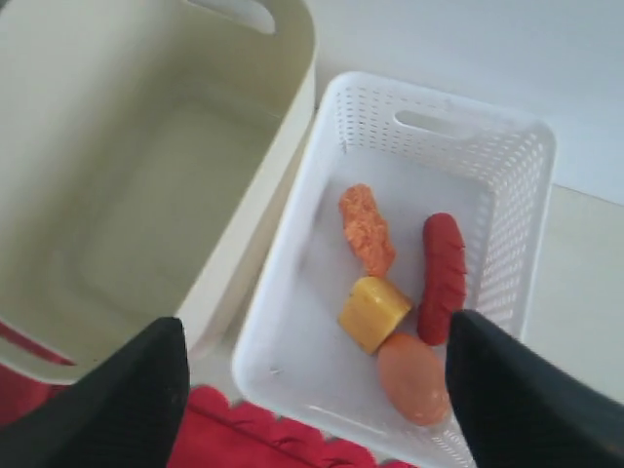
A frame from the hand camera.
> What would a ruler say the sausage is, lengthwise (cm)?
9.4
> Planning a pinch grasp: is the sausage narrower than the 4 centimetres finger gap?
Yes
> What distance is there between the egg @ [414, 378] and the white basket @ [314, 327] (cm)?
7.9
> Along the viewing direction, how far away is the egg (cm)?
30.6
